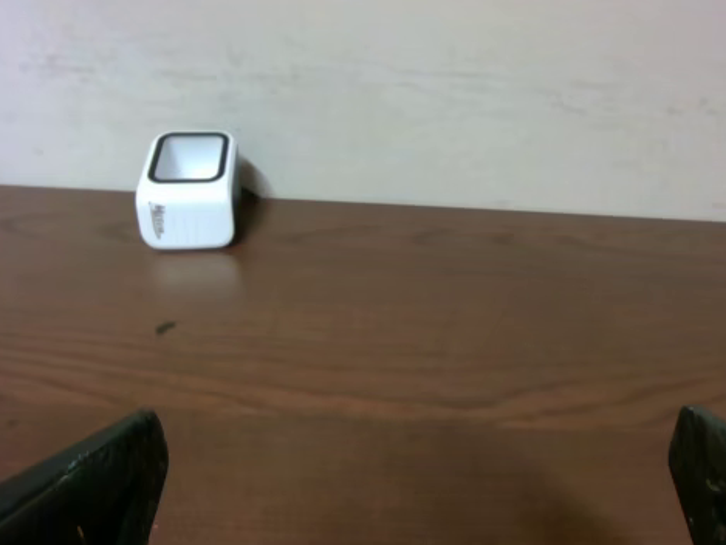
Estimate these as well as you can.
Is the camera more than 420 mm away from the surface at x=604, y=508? Nope
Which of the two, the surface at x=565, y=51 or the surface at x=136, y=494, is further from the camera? The surface at x=565, y=51
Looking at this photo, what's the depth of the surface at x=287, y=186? Roughly 605 mm
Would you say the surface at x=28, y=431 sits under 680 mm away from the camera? Yep
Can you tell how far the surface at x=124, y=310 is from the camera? Roughly 425 mm
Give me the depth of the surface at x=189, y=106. Roughly 571 mm
